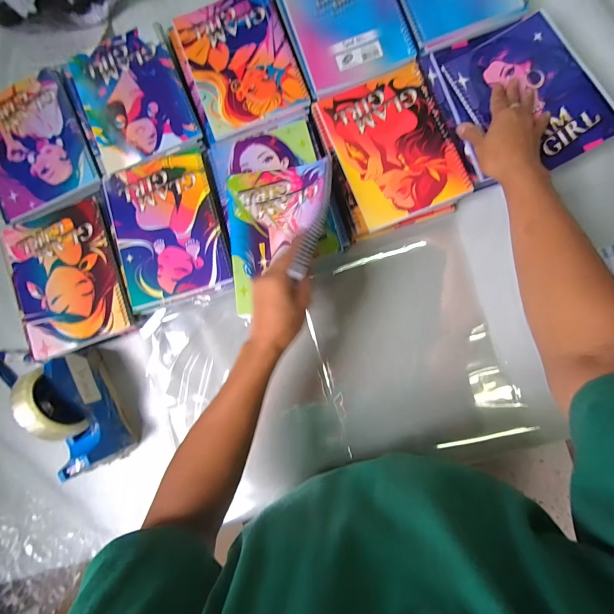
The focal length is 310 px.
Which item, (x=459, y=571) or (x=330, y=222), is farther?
(x=330, y=222)

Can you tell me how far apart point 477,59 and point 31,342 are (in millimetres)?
728

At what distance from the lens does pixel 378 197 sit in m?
0.420

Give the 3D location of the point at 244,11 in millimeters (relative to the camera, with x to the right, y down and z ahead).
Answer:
(-91, -431, 454)

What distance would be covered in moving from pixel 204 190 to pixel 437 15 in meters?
0.406

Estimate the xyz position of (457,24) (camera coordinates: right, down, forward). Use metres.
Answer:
(0.209, -0.391, 0.432)

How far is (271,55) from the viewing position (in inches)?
17.65

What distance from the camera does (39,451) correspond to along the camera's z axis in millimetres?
471

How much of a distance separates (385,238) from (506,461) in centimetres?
35.5

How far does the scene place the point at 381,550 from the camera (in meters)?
0.209

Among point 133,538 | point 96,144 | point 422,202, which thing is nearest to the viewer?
point 133,538

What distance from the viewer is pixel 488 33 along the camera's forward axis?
1.419 feet

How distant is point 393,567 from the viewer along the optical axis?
0.640 ft

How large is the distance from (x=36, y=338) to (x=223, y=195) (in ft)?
1.099

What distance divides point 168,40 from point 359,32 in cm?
27.8

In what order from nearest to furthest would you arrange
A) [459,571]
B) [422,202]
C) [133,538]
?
[459,571]
[133,538]
[422,202]

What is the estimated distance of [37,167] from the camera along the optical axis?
1.508ft

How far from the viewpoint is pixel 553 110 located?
0.413 m

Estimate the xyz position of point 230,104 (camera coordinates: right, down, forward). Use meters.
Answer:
(-0.110, -0.291, 0.446)

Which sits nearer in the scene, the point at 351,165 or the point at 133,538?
the point at 133,538

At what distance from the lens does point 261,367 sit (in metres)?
0.332

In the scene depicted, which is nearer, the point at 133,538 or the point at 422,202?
the point at 133,538

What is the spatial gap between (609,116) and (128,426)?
2.527 feet
